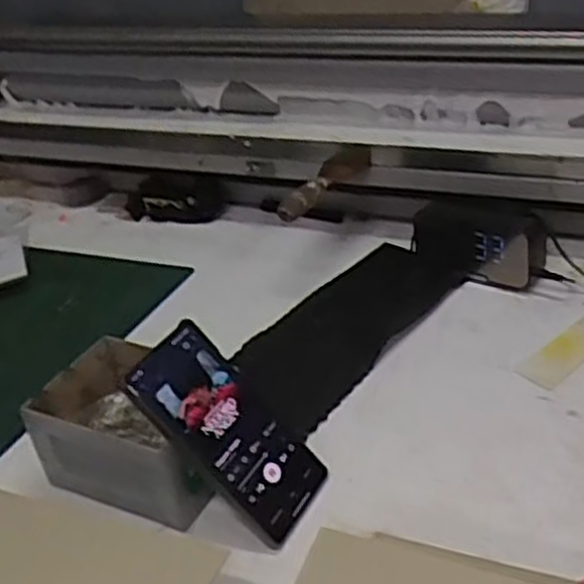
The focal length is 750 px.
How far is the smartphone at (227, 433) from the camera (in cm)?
55.4
